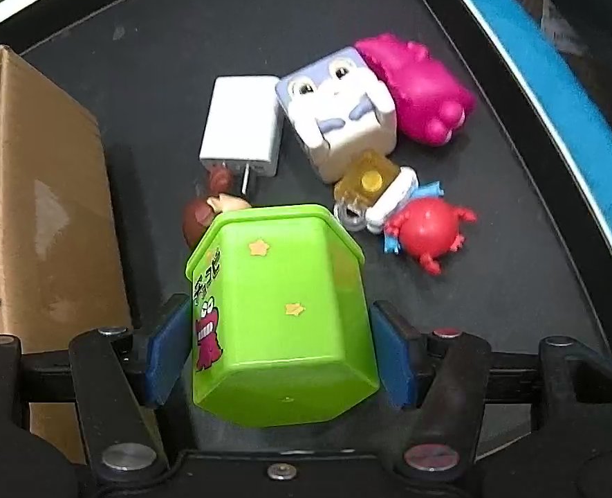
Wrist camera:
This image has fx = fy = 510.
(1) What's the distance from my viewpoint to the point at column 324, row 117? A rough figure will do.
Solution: 22 cm
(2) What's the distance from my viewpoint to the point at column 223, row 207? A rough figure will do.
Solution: 23 cm
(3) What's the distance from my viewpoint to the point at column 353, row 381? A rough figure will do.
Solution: 12 cm
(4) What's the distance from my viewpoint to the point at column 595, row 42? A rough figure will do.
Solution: 29 cm
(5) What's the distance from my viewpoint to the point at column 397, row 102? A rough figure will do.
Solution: 22 cm
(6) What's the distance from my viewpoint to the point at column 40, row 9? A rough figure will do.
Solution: 30 cm
